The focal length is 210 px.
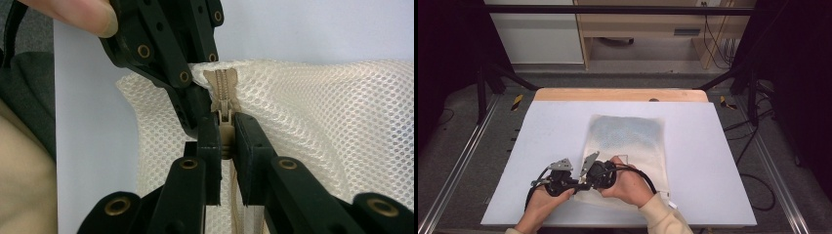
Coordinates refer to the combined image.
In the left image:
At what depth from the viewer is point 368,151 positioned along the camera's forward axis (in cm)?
15.5

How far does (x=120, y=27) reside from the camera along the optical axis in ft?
0.276

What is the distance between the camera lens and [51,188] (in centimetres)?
19.8

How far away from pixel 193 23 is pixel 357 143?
14.4 cm

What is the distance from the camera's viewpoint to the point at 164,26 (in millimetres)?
93

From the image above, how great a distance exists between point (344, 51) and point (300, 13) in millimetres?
53

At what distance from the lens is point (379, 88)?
152 millimetres

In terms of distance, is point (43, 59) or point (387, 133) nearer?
point (387, 133)

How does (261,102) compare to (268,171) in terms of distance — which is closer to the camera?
(268,171)

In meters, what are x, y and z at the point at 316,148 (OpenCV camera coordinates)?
(0.050, 0.015, 0.097)

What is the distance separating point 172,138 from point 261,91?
67mm

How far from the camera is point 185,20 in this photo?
0.354 ft

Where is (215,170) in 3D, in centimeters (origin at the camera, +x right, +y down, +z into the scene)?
(0.3, 1.8, 7.3)

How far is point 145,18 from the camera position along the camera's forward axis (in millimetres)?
87

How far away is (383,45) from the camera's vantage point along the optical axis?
19.5cm

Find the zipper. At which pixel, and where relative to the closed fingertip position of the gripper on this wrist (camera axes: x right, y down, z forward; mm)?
[223,81], offset (-2, -21, -24)

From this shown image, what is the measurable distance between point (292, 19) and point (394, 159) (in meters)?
0.139

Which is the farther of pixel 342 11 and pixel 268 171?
pixel 342 11
